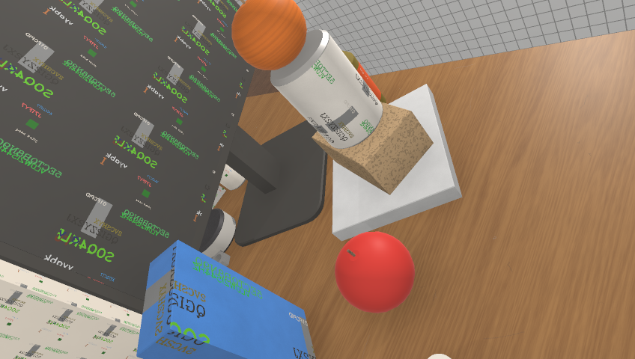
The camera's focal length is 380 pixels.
pixel (176, 257) camera distance: 31.0 cm.
camera depth of the can at (329, 92): 36.2 cm.
the monitor at (133, 140) depth from viewpoint: 39.8 cm.
Euclidean distance the monitor at (133, 140) to pixel (176, 257): 15.8 cm.
the can at (329, 92) ↔ the box at (384, 149) distance: 8.3 cm.
camera-to-box at (384, 149) distance: 39.1 cm.
camera-to-pixel (550, 344) distance: 27.0 cm.
